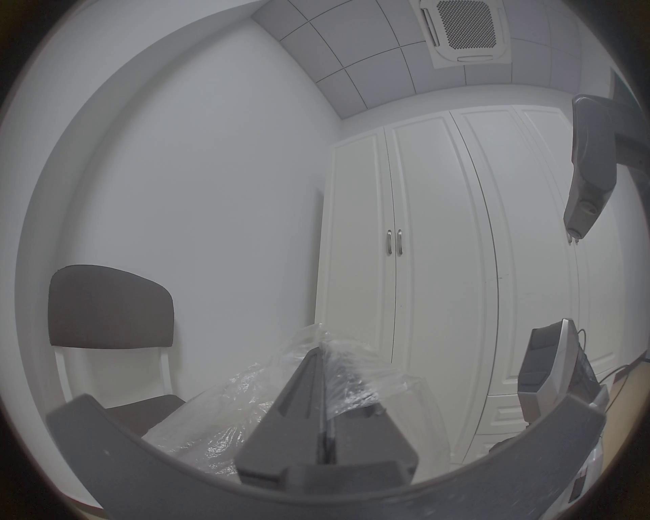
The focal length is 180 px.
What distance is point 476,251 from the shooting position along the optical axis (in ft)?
1.727

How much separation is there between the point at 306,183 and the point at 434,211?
88.4 cm

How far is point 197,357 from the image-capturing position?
0.551m

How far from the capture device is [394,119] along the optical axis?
1.351m

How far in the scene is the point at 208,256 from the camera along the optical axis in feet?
2.099

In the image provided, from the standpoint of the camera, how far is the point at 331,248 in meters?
0.897

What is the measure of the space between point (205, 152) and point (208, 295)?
0.623 m

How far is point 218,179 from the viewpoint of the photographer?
673 mm

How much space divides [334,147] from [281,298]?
3.281 feet

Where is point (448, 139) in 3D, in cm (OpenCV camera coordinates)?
(60.1, -58.7, 62.6)

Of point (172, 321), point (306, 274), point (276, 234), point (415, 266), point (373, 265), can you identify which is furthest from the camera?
point (306, 274)

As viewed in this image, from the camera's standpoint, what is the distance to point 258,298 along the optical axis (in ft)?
2.744

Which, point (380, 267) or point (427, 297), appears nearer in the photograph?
point (427, 297)

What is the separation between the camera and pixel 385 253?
28.99 inches

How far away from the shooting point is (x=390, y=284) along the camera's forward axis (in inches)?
27.53

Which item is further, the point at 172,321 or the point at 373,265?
the point at 373,265

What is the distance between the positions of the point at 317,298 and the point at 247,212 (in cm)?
55.4

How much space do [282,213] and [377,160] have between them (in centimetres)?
61.3

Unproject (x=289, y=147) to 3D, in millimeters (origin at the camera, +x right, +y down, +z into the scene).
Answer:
(-238, -777, 1060)

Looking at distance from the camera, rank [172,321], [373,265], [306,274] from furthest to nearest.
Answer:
[306,274]
[373,265]
[172,321]

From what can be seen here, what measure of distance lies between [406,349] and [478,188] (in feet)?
2.364

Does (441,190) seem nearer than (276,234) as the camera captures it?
Yes

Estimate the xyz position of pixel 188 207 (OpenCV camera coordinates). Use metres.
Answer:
(-0.532, -0.210, 0.567)
